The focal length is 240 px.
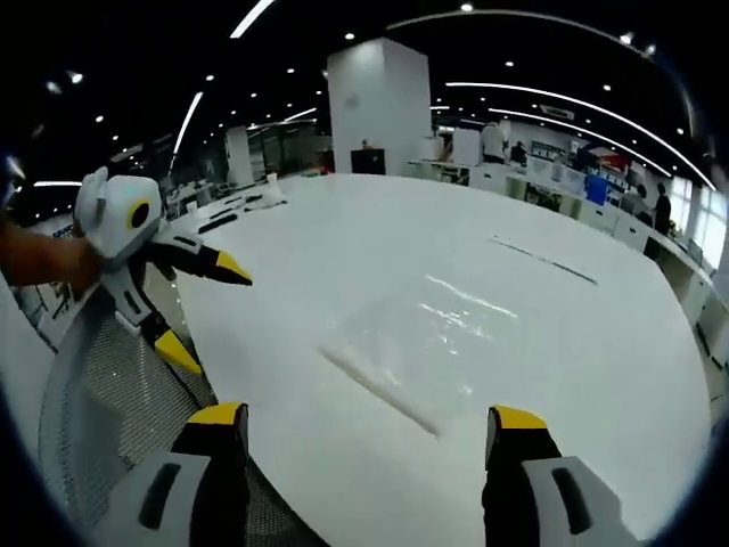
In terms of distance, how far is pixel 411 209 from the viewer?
68.8 centimetres

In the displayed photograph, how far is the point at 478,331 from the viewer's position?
271mm

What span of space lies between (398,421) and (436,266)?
0.918 feet

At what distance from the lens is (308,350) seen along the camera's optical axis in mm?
264

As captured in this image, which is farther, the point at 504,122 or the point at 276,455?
the point at 504,122

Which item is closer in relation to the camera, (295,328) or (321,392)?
(321,392)

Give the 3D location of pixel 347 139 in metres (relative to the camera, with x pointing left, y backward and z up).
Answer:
(0.194, -2.314, 1.682)

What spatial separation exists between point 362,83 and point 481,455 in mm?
2929

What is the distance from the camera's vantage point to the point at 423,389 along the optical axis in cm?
21.5

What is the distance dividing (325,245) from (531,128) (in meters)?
6.155

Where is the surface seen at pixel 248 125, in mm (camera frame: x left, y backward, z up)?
(2542, -3902, 3583)

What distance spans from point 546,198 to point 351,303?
415.7 cm

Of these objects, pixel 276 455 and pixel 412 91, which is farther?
pixel 412 91

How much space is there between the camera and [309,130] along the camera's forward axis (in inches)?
173.96

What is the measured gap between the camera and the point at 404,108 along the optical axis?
2060mm

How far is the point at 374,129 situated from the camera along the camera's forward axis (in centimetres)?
214.5

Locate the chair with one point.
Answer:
(114, 399)

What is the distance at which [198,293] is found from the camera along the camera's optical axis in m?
0.372
